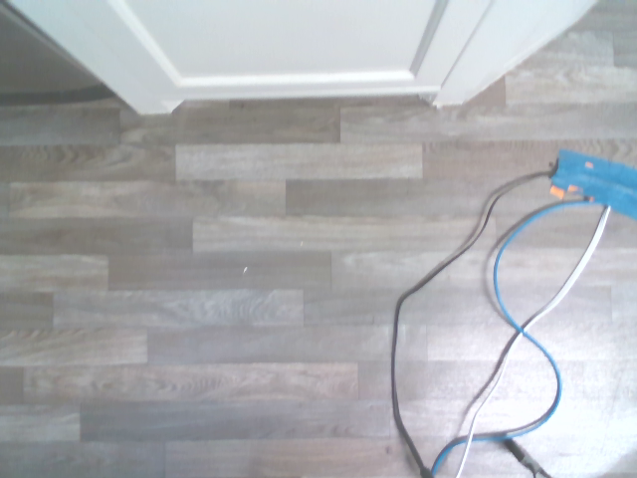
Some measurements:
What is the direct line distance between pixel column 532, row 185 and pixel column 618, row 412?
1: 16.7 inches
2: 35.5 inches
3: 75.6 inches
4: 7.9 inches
1: 16.7 inches
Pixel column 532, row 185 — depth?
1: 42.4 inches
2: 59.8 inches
1: 42.4 inches
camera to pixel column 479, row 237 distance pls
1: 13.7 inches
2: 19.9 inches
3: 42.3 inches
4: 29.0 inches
3: 42.3 inches
